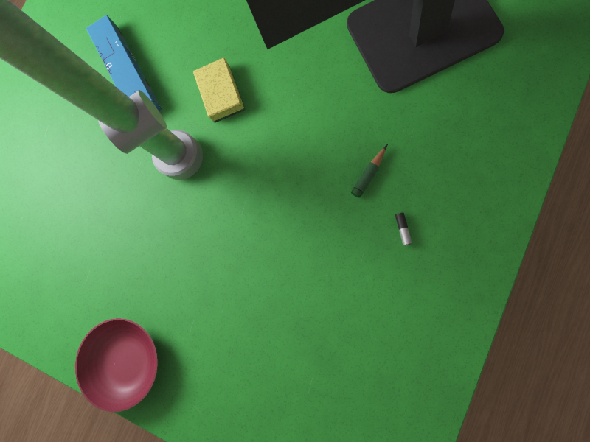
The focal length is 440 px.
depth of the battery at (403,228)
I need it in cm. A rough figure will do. 68 cm
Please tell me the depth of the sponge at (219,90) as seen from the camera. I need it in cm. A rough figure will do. 76 cm
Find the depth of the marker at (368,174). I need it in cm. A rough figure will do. 70 cm
